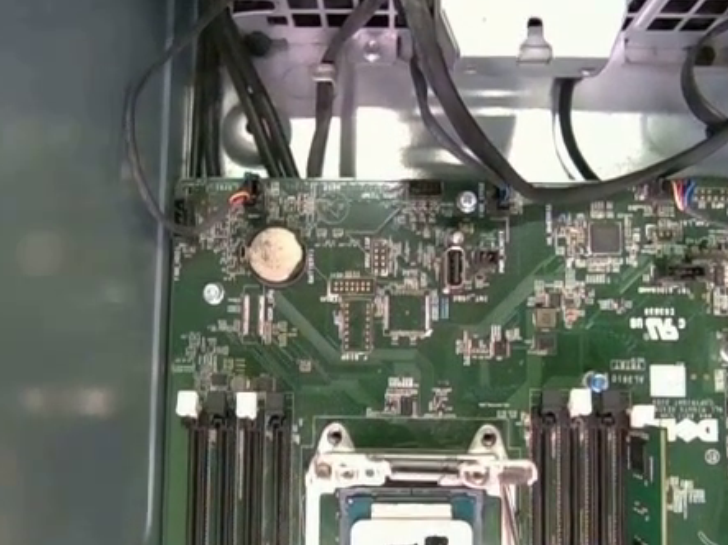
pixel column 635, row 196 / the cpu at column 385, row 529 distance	15.4 centimeters
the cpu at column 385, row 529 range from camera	22.4 centimeters
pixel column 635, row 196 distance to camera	24.6 centimeters
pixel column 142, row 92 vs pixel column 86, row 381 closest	pixel column 86, row 381
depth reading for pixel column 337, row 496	23.1 centimeters
